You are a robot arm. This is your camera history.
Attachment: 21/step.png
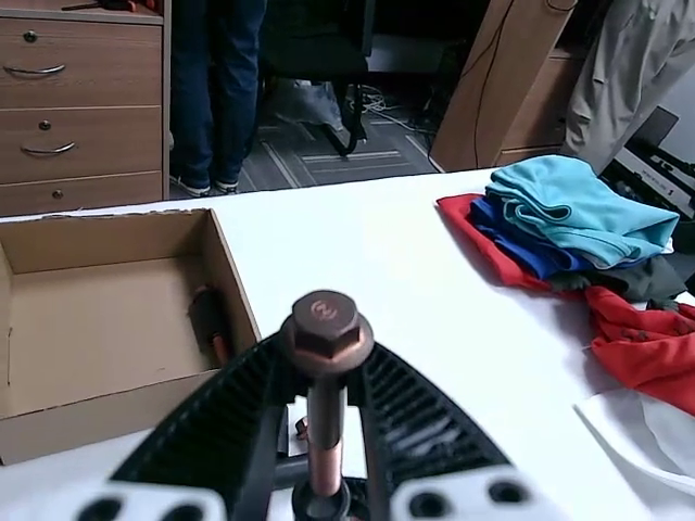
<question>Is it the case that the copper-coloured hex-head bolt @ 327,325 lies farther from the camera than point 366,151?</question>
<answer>No.</answer>
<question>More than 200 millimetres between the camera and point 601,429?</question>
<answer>Yes.</answer>
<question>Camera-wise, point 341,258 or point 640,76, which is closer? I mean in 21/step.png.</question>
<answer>Point 341,258.</answer>
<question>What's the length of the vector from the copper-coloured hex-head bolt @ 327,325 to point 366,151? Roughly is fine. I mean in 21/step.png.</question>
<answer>2127 millimetres.</answer>
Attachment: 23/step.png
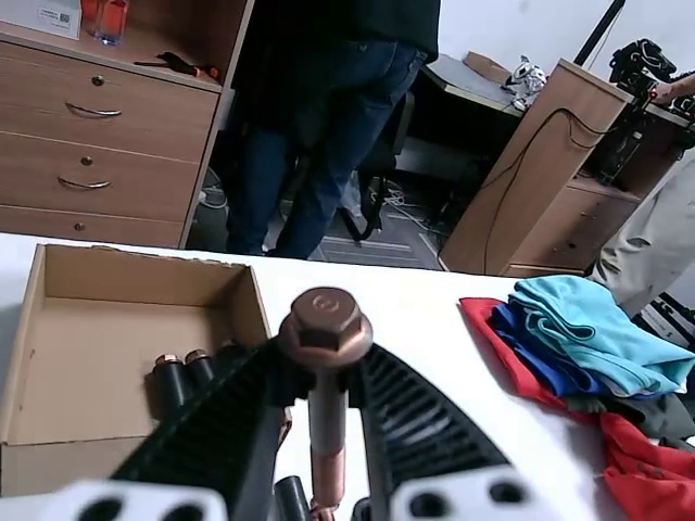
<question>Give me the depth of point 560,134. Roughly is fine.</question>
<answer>1874 millimetres.</answer>
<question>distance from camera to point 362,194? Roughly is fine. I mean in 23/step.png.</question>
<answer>2397 millimetres.</answer>
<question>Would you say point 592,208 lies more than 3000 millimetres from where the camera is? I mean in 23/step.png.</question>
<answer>No.</answer>
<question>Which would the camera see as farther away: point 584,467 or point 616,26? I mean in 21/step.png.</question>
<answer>Point 616,26.</answer>
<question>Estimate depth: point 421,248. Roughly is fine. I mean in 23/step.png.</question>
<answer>2335 millimetres.</answer>
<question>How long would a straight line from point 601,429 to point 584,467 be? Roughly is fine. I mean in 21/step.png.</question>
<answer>44 millimetres.</answer>
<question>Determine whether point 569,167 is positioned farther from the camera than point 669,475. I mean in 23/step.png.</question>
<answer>Yes.</answer>
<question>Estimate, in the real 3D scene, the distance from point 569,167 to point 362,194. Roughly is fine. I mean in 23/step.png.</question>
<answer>945 millimetres.</answer>
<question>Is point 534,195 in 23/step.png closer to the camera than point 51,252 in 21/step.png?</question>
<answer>No.</answer>
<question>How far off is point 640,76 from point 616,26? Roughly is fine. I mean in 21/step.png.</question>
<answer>175 millimetres.</answer>
